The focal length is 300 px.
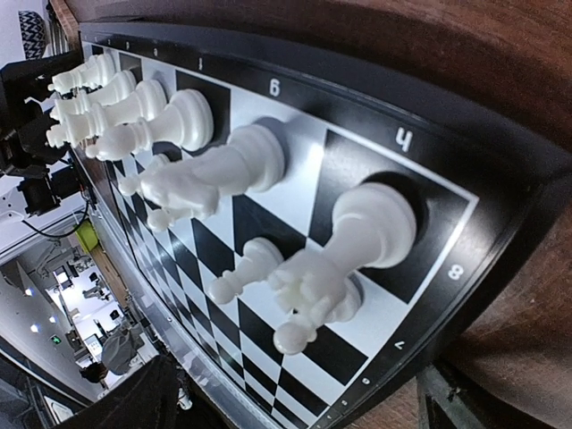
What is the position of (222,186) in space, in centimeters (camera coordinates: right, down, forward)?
(-1.5, -0.6, 6.6)

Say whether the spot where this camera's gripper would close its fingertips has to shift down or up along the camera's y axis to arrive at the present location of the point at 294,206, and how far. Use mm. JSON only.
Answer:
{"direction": "up", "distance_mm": 56}

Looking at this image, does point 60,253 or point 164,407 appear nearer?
point 164,407

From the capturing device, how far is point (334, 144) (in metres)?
0.061

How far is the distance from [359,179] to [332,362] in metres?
0.077

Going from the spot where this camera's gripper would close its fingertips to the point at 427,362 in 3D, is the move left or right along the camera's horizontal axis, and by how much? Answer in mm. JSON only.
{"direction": "right", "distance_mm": 37}

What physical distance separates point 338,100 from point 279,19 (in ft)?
0.129

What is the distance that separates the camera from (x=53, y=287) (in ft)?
10.687

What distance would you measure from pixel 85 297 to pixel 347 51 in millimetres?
4470

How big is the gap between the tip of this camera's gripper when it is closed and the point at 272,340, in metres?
0.043

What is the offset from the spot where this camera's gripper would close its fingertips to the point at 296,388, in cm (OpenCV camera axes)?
(0.1, 4.1, 5.4)

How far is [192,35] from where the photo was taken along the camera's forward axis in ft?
0.250

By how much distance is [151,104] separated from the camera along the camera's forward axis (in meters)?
0.098

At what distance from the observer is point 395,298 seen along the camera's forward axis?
2.68 inches

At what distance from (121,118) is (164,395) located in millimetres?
97

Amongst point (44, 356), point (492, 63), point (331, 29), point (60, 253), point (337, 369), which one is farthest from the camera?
point (44, 356)

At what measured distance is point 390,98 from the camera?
48mm

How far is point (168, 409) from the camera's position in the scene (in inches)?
3.22

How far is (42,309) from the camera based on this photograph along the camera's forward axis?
3.093 meters

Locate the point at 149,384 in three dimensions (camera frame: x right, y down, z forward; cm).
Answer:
(-4.2, 5.1, 7.3)

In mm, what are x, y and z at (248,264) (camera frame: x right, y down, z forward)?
(-13, 16, 92)

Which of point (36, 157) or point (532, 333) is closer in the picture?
point (532, 333)

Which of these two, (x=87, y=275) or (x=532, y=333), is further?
(x=87, y=275)

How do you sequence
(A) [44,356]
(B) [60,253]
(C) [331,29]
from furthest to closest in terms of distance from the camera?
(A) [44,356]
(B) [60,253]
(C) [331,29]

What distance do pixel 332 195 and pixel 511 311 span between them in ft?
0.188

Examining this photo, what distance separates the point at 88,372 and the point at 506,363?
305.9 centimetres

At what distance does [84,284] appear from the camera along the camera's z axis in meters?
3.362
